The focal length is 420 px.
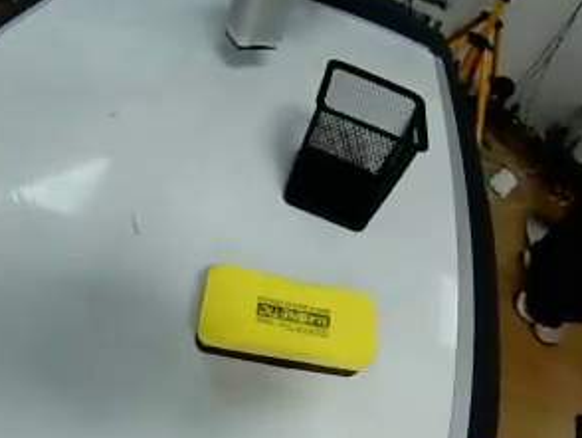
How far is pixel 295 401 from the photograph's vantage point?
0.780ft

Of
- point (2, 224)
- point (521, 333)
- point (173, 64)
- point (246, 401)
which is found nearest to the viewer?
point (246, 401)

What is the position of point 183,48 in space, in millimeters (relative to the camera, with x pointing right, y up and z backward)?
(-116, 200, -444)

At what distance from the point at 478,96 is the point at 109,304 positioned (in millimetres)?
1921

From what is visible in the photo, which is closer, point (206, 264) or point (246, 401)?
point (246, 401)

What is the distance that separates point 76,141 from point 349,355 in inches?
10.72

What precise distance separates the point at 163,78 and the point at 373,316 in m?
0.31

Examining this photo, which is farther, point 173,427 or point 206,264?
point 206,264

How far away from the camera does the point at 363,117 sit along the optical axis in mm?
332

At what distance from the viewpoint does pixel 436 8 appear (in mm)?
1694

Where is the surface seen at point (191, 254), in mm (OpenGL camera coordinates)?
(-68, -24, -280)

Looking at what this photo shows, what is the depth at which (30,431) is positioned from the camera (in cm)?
17.7

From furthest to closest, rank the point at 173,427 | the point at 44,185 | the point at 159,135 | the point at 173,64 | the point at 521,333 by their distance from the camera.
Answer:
the point at 521,333
the point at 173,64
the point at 159,135
the point at 44,185
the point at 173,427

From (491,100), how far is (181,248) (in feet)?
6.61

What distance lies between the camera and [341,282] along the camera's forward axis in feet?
0.99

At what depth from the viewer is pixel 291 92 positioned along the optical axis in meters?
0.44

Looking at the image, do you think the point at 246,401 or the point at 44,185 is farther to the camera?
the point at 44,185

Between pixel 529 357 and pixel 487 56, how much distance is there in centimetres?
127.8

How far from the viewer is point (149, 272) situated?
0.860ft

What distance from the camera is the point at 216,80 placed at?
0.42 meters

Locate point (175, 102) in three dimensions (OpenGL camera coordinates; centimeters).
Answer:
(-10.6, 11.4, -37.8)

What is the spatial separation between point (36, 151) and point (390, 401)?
334mm

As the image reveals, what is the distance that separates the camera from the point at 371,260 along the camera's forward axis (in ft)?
1.06
